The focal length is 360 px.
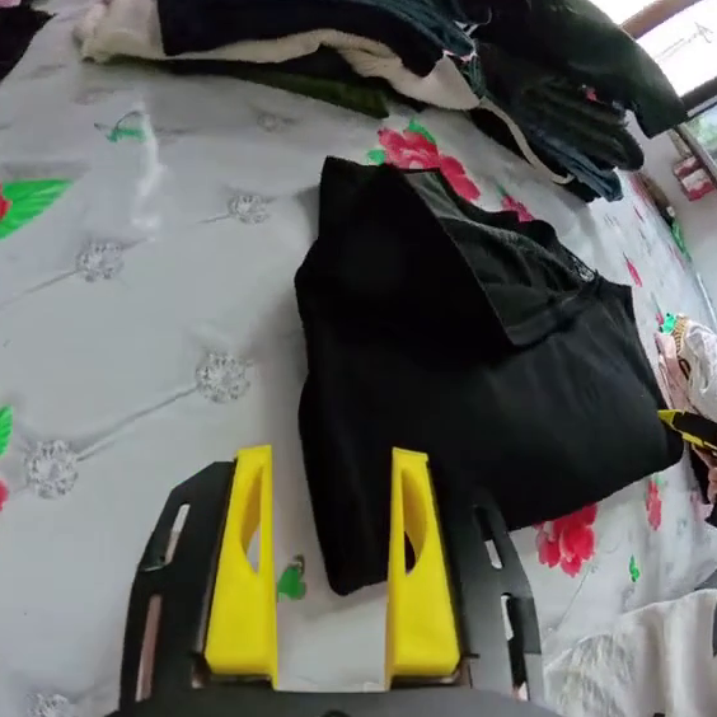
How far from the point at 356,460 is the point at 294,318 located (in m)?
0.151

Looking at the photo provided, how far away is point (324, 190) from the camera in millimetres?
423

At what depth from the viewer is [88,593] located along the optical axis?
0.575 ft

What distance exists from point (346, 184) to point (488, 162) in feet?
1.570

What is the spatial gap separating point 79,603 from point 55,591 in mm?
22

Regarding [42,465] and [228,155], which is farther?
[228,155]

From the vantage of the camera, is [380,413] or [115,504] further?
[380,413]

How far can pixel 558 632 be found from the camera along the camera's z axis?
1.116 feet

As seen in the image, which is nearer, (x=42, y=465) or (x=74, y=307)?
(x=42, y=465)

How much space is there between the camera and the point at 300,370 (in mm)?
329

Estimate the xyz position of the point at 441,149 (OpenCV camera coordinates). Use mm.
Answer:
(157, -406, 634)

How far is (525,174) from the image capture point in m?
0.799

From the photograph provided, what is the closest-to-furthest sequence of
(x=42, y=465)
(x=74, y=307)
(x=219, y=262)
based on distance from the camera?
(x=42, y=465), (x=74, y=307), (x=219, y=262)

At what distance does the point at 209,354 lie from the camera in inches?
11.73

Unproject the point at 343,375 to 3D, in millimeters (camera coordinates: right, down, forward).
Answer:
(-13, 15, 318)

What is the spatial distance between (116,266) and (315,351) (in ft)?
0.677

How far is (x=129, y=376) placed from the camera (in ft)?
0.854

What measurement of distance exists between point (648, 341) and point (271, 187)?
103.7cm

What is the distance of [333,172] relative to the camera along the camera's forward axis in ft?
1.403

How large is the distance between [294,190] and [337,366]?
24.3 centimetres

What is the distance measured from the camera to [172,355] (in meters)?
0.283

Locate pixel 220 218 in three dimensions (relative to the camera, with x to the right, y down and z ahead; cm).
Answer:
(-14.1, -15.5, 35.8)

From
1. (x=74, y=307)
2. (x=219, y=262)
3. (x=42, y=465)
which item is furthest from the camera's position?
(x=219, y=262)
